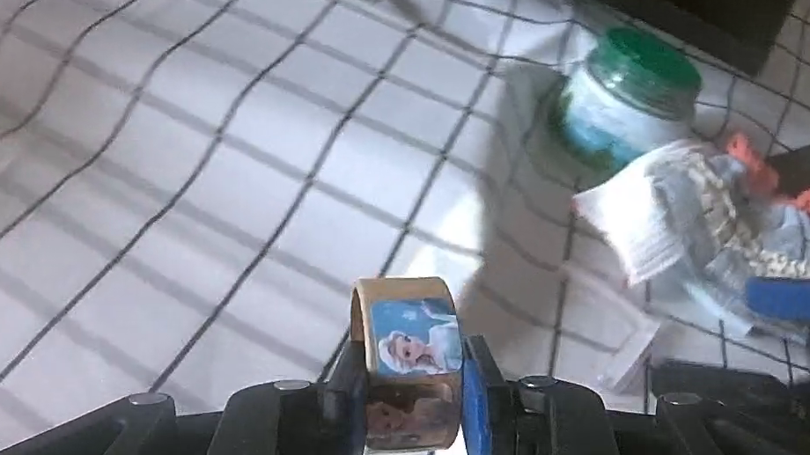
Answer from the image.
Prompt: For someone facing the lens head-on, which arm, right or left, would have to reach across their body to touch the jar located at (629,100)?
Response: right

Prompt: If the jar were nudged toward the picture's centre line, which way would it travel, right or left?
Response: left

